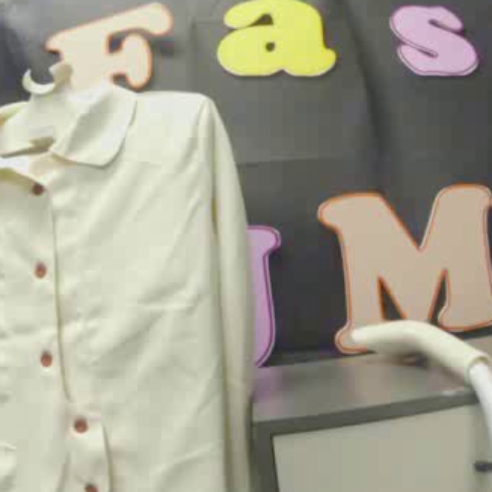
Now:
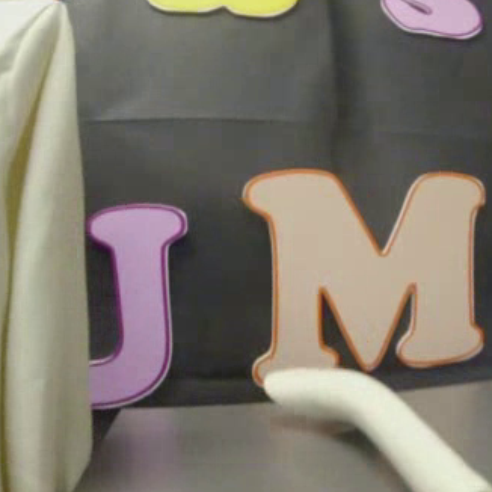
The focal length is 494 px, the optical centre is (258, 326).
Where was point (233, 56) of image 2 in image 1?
[296, 109]
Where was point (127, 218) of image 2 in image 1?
hidden
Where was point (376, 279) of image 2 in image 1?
[418, 268]
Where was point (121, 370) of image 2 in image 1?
hidden
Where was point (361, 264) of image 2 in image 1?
[406, 258]
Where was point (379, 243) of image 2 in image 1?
[417, 242]
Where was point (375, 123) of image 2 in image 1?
[404, 150]
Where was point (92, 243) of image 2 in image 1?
hidden
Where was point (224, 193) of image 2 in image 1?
[304, 214]
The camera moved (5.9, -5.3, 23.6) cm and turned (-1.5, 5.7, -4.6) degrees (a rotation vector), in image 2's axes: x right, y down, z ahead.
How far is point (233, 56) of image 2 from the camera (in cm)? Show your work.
Same point in image 1: (296, 109)
Lens distortion: too large to triangulate
Depth ≈ 57.7 cm
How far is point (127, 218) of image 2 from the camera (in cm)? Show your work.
Same point in image 1: hidden, so can't triangulate
Depth ≈ 57.8 cm
